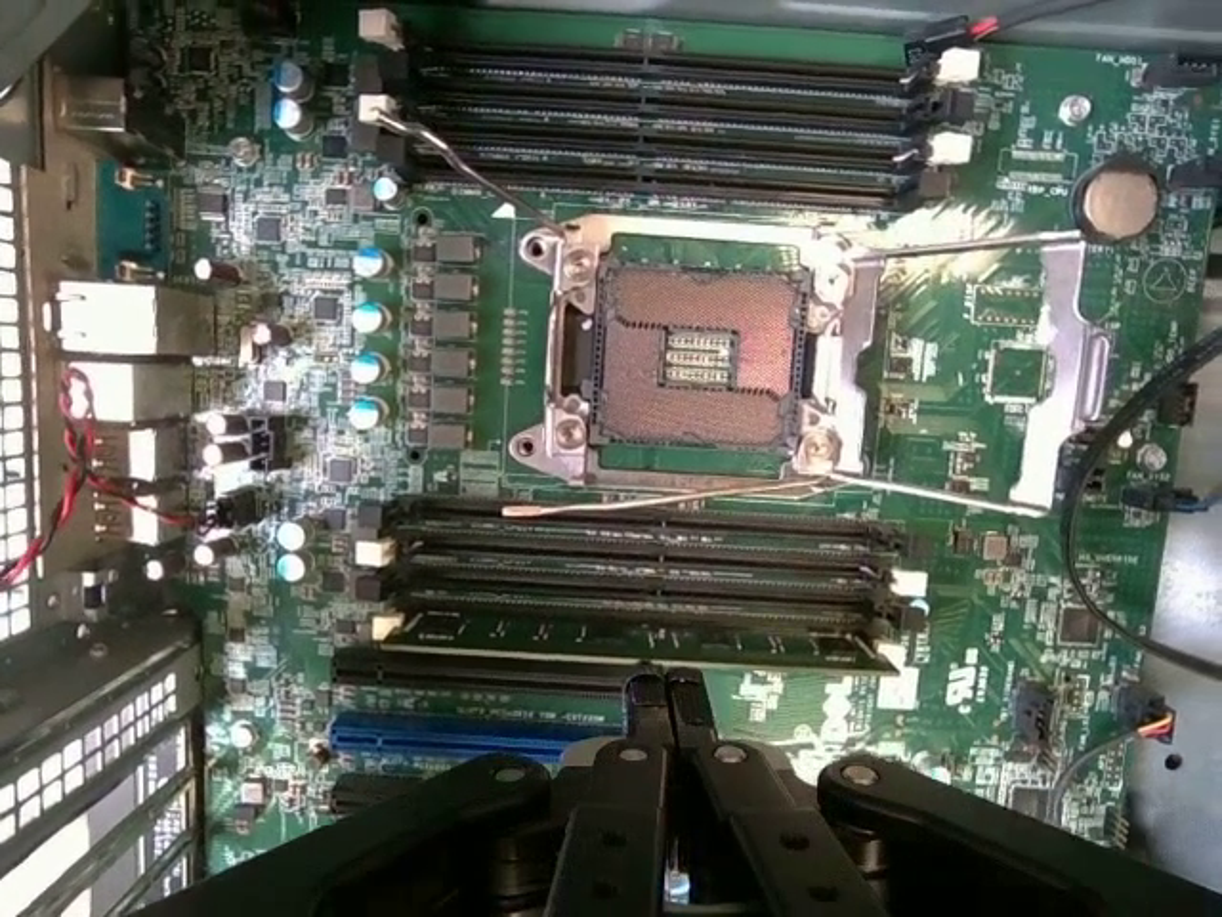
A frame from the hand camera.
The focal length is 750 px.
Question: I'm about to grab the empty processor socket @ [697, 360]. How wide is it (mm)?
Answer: 56 mm

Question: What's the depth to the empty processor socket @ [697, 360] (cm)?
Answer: 21.2 cm

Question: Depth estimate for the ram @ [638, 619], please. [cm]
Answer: 21.9 cm

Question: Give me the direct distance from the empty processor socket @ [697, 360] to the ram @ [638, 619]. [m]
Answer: 0.077 m

